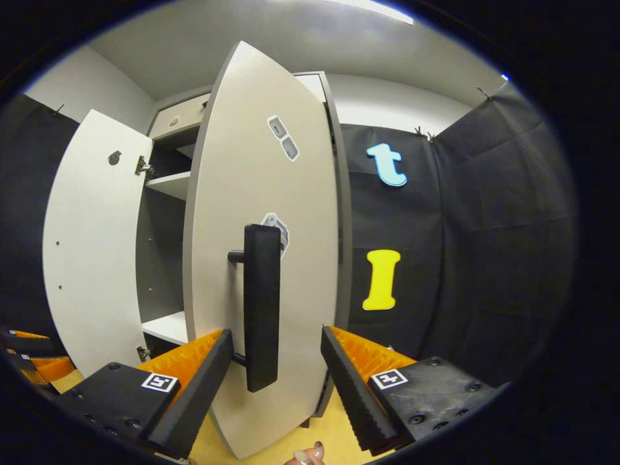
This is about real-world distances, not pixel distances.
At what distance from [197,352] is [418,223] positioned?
3.435 ft

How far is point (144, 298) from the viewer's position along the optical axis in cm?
39.5

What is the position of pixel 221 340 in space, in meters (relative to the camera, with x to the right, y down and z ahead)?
(-0.054, 0.081, 0.108)

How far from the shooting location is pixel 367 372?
0.251 ft

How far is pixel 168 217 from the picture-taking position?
0.523 meters

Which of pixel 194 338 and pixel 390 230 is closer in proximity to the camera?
pixel 194 338

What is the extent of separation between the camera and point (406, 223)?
3.064 feet

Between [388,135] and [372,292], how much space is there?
94.5 centimetres

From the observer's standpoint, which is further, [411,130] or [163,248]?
[411,130]

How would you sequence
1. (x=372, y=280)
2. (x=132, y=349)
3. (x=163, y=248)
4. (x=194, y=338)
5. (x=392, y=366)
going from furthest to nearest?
(x=372, y=280), (x=163, y=248), (x=132, y=349), (x=194, y=338), (x=392, y=366)

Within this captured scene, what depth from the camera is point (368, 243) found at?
93.0cm

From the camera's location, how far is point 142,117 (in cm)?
120.8

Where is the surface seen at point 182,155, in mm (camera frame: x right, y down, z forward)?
(-422, -310, 563)

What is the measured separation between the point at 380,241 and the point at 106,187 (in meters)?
1.025

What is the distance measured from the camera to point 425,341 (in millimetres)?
856

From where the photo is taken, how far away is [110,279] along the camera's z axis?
288mm

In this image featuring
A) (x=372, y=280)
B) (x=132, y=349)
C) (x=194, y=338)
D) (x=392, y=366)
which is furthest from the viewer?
(x=372, y=280)

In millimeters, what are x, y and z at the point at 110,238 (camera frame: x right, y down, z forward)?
(-440, 12, 301)

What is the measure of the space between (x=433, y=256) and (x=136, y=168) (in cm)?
124.0

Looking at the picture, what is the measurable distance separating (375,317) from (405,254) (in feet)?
1.192

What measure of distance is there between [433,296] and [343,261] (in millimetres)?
910

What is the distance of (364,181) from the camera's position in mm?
966

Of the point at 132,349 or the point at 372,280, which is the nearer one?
the point at 132,349
